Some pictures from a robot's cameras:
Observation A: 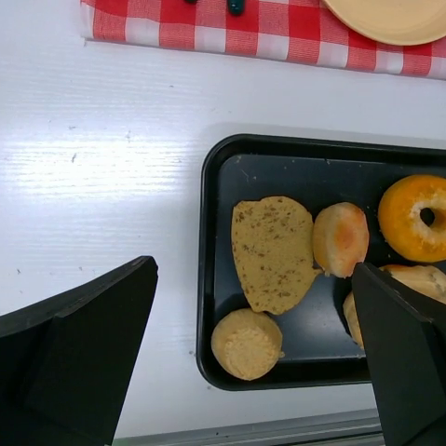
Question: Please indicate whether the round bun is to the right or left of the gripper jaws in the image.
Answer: right

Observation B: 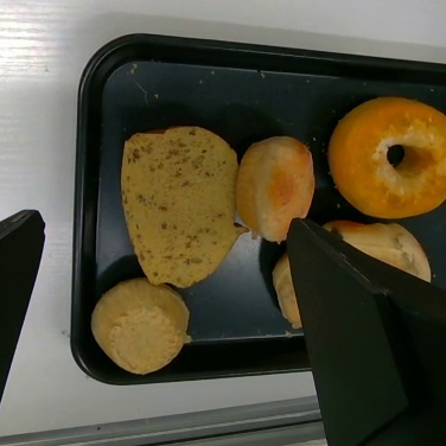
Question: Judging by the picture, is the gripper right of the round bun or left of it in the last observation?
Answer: left

